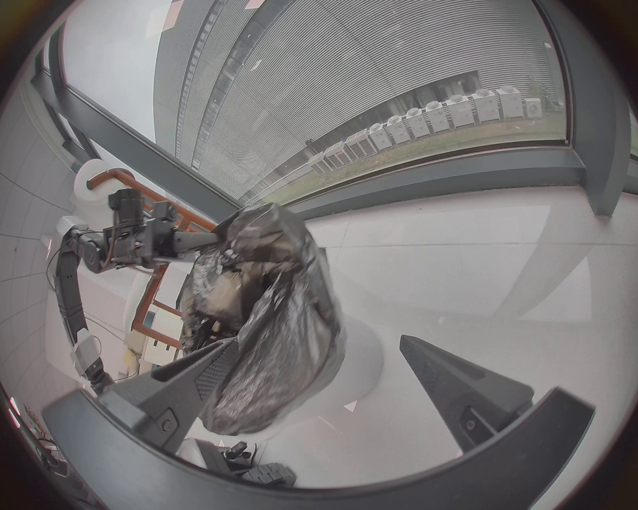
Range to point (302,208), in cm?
72.9 cm.
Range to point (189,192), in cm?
82.2 cm.
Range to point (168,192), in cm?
74.5 cm.
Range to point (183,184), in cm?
79.0 cm.
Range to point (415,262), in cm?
34.1 cm.
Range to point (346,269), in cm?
46.5 cm.
